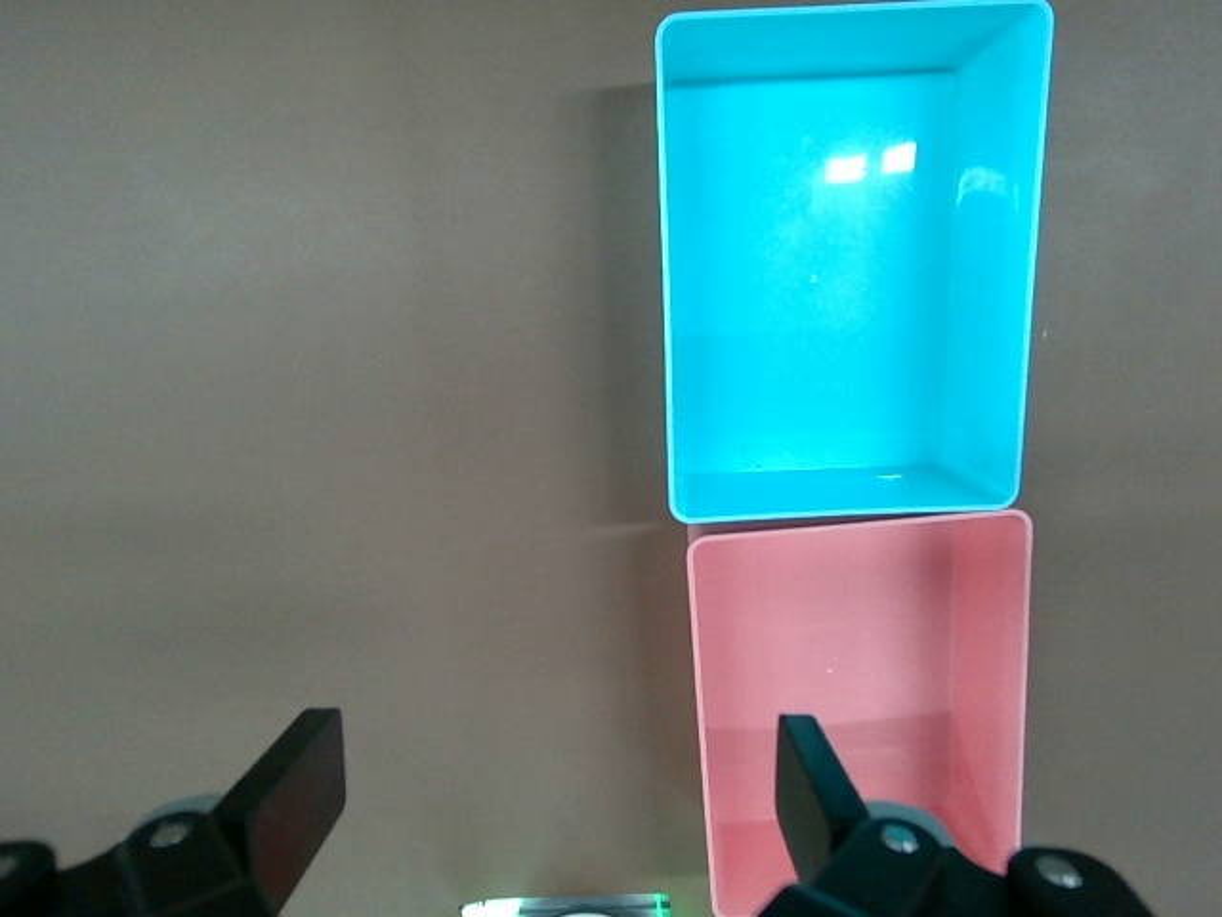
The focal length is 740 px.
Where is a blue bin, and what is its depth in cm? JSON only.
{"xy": [850, 151], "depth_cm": 55.2}
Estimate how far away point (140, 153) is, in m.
0.552
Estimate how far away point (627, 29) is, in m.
0.534
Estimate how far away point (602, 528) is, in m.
0.613
